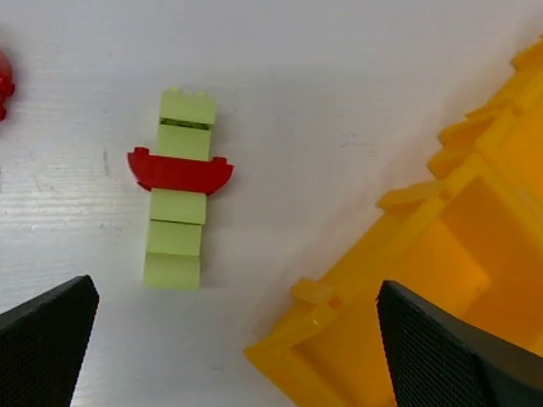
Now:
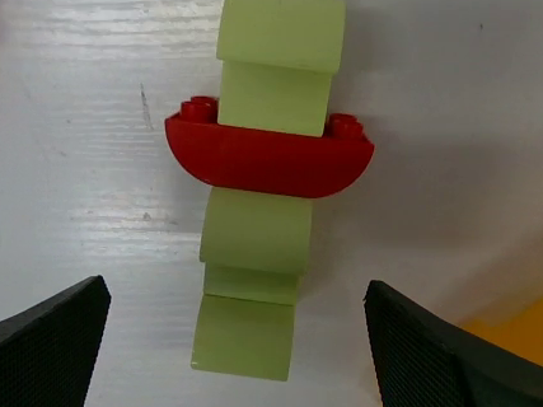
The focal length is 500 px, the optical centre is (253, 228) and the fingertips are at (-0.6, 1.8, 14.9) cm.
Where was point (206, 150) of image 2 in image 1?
[150, 169]
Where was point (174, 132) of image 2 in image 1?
[133, 160]
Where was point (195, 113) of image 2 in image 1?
[142, 153]
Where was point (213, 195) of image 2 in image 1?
[153, 193]
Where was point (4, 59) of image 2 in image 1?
[20, 133]
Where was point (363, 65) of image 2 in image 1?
[223, 140]
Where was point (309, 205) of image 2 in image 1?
[204, 197]
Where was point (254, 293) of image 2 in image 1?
[177, 249]
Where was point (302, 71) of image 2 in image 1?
[197, 129]
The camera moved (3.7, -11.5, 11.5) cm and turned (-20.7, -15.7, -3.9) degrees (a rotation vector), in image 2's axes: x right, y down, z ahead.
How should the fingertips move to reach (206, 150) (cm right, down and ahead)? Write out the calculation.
Same point in image 1: (150, 169)
Lens distortion: small
Corrected for the turn = (150, 169) rotated by (20.7, 15.7, 3.9) degrees = (297, -32)
Shift in y = -32 - 150 = -182 px
Pixels from centre = -32 - 228 = -260 px
Depth = (focal length * move down - pixels from centre * move ahead) / shift = (500 * (-11.5) - (-260) * 11.5) / (-182) = (-5750 - (-2990)) / (-182) = -2760 / (-182) = 15.2 cm
Right of the camera = (x - centre x) * depth / focal length = (206 - 253) * 15.2 / 500 = -1.4 cm
Down from the camera = (y - centre y) * depth / focal length = (150 - 228) * 15.2 / 500 = -2.4 cm
From the fingertips = (right, down, depth) - fingertips = (-1.4, -2.4, 15.2) - (-0.6, 1.8, 14.9) = (-0.8, -4.2, 0.3) cm
Would the fingertips close on that exact spot? no
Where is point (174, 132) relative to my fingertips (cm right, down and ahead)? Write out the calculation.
Same point in image 1: (133, 160)
Lens distortion: small
Corrected for the turn = (133, 160) rotated by (20.7, 15.7, 3.9) degrees = (280, -43)
Shift in y = -43 - 132 = -175 px
Pixels from centre = -43 - 228 = -271 px
Depth = (focal length * move down - pixels from centre * move ahead) / shift = (500 * (-11.5) - (-271) * 11.5) / (-175) = (-5750 - (-3116.5)) / (-175) = -2633.5 / (-175) = 15.0 cm
Right of the camera = (x - centre x) * depth / focal length = (174 - 253) * 15.0 / 500 = -2.4 cm
Down from the camera = (y - centre y) * depth / focal length = (132 - 228) * 15.0 / 500 = -2.9 cm
From the fingertips = (right, down, depth) - fingertips = (-2.4, -2.9, 15.0) - (-0.6, 1.8, 14.9) = (-1.8, -4.7, 0.1) cm
Would the fingertips close on that exact spot? no
